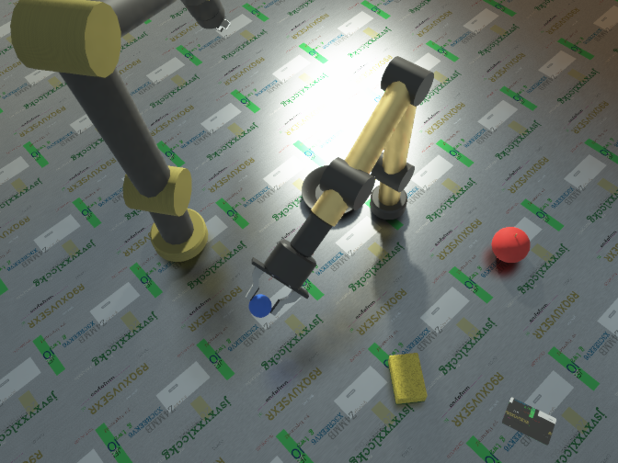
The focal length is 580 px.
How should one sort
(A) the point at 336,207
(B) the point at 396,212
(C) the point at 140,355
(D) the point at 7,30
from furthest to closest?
(D) the point at 7,30, (B) the point at 396,212, (C) the point at 140,355, (A) the point at 336,207

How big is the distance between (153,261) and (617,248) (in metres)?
1.010

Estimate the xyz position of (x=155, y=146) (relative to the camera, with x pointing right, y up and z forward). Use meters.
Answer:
(-0.272, 0.151, 1.023)

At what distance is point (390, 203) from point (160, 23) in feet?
3.021

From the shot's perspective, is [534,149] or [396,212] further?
[534,149]

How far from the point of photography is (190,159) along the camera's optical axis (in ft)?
4.698

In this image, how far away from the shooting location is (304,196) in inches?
52.79

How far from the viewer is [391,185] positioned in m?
1.210

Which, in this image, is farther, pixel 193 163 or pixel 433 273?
pixel 193 163

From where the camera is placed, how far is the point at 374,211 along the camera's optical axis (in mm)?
1316

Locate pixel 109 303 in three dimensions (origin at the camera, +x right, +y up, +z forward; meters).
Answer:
(-0.430, -0.156, 1.240)

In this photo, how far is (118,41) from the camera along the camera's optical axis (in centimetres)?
80.0

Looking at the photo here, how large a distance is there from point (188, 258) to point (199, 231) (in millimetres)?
65

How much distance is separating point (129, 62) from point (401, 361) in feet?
3.661

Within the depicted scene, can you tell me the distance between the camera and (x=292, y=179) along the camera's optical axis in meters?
1.388

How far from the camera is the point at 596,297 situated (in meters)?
1.208

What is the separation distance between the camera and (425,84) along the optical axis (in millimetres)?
990
